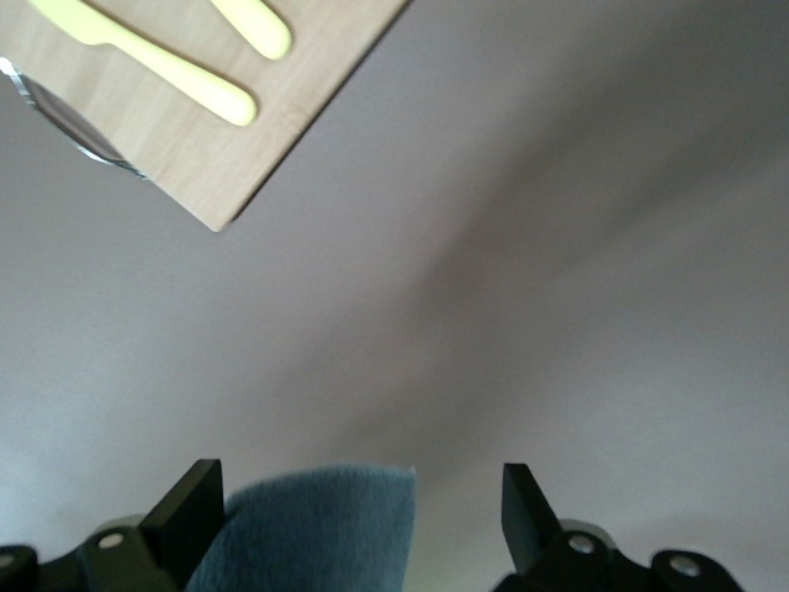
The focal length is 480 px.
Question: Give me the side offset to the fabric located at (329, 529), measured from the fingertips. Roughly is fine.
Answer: It comes to 1 centimeter to the left.

